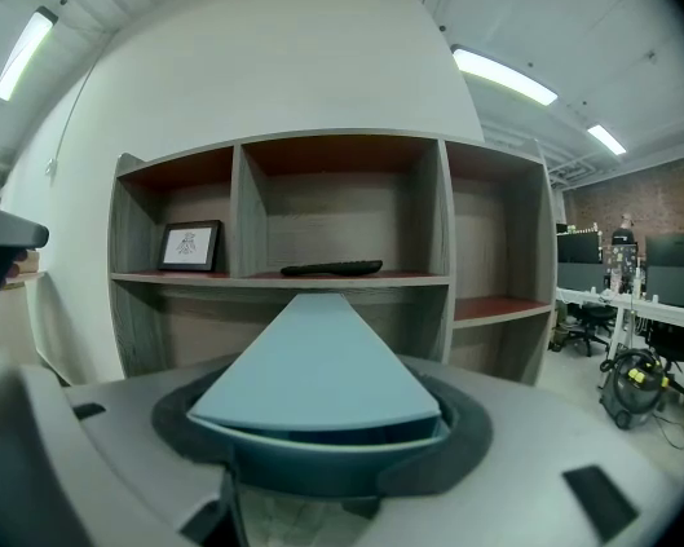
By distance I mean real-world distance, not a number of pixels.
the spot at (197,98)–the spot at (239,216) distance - 18.9 inches
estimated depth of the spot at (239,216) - 9.8 inches
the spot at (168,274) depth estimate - 10.6 inches
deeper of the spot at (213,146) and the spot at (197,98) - the spot at (197,98)
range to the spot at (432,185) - 11.0 inches
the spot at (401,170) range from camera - 14.0 inches
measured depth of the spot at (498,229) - 15.4 inches
